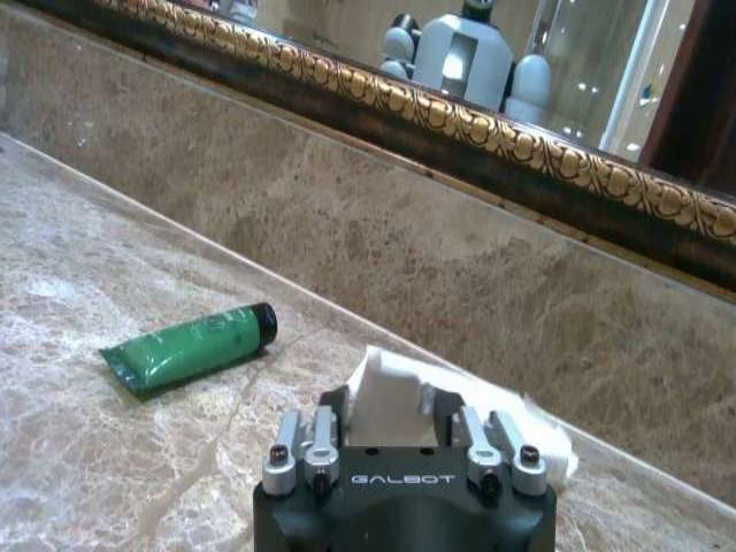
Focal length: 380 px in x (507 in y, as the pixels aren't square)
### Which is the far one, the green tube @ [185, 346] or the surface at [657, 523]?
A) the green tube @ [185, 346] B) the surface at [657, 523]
B) the surface at [657, 523]

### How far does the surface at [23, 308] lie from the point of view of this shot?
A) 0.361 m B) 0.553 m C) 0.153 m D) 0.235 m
D) 0.235 m

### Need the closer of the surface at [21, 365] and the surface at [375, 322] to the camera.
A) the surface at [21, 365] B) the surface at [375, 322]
A) the surface at [21, 365]

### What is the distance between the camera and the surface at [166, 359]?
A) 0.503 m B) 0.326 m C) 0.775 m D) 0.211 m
D) 0.211 m

